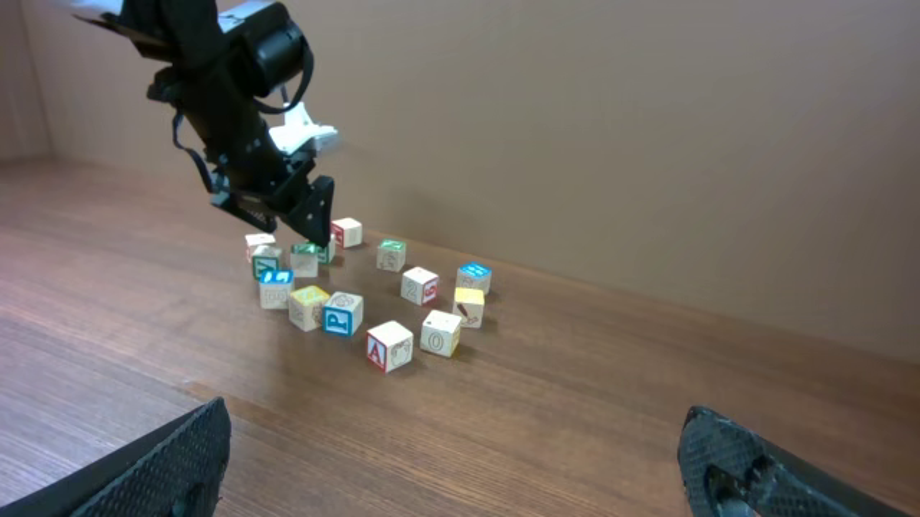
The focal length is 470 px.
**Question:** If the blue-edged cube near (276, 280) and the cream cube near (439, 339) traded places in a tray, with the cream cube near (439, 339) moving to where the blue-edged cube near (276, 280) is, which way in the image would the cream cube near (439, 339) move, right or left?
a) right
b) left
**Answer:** b

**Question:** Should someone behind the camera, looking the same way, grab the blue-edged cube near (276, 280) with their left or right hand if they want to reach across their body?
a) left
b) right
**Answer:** b

